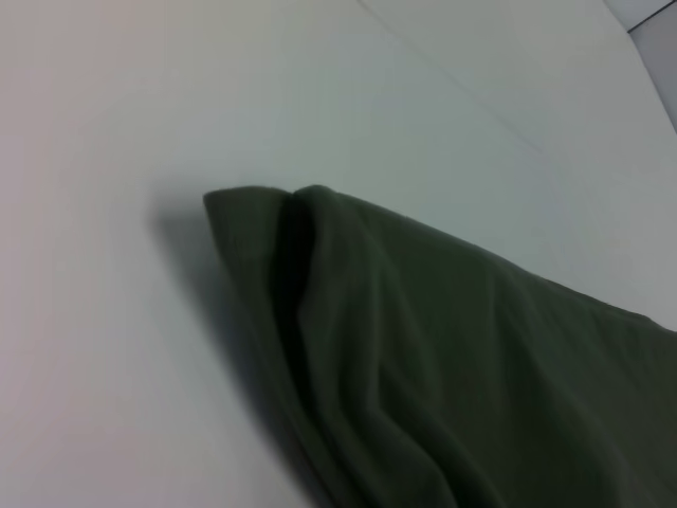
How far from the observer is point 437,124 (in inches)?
14.30

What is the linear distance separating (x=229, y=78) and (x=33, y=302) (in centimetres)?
12.4

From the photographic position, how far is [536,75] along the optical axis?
0.564 metres

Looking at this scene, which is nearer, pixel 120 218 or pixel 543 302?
pixel 120 218

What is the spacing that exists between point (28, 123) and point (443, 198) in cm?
20.7

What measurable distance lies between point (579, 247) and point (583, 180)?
105 mm

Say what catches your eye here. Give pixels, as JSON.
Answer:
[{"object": "shirt", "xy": [423, 361]}]

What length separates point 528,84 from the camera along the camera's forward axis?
0.534 metres

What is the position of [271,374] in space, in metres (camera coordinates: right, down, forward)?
(-0.018, 0.034, 0.190)

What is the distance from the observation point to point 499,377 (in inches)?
11.38

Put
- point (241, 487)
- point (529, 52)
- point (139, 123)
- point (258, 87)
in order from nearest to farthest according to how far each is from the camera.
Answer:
point (241, 487)
point (139, 123)
point (258, 87)
point (529, 52)

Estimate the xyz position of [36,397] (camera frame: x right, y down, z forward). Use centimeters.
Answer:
(-6.4, 3.0, 14.2)

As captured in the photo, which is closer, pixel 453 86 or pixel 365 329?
pixel 365 329

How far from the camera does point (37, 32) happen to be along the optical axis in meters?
0.188

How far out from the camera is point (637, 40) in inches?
42.47

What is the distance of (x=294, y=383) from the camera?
0.636 feet

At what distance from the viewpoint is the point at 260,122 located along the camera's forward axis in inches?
9.63

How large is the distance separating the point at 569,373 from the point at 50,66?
0.283 metres
